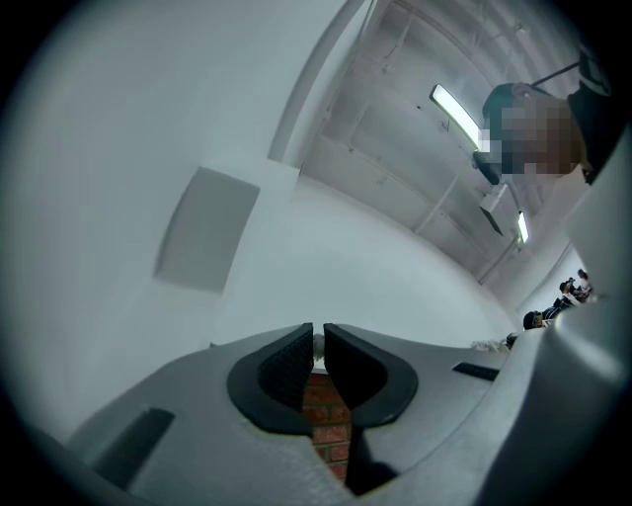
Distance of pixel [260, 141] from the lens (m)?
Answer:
0.482 m
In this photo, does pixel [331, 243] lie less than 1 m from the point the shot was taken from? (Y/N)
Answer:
Y
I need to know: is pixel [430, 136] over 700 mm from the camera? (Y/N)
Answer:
Y
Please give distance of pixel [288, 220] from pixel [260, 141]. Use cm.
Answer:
35.4 cm
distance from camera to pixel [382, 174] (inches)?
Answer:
60.6 in
